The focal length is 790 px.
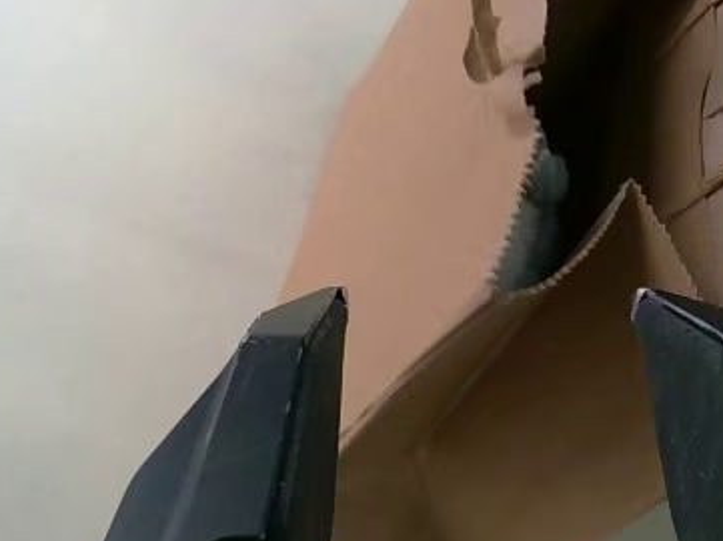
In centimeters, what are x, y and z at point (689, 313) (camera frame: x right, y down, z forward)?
(3.6, 0.5, 8.5)

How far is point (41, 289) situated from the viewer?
247mm

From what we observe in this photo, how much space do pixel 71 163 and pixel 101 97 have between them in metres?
0.034

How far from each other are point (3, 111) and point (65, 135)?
0.072 ft

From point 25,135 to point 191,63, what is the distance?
71 millimetres

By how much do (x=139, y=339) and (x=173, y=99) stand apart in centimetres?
10.4

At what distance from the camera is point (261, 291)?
0.865ft

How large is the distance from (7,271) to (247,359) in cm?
19.7

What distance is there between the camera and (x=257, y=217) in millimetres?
281

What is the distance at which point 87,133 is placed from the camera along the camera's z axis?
0.285m

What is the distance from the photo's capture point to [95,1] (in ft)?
1.067

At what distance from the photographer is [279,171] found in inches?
11.63

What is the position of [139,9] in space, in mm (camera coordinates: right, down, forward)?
(-89, -105, 329)

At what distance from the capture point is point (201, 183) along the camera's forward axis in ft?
0.932

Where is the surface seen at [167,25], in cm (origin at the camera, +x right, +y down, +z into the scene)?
(-7.7, -9.8, 32.7)

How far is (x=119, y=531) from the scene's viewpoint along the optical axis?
65 mm

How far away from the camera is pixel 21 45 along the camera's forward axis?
11.88 inches
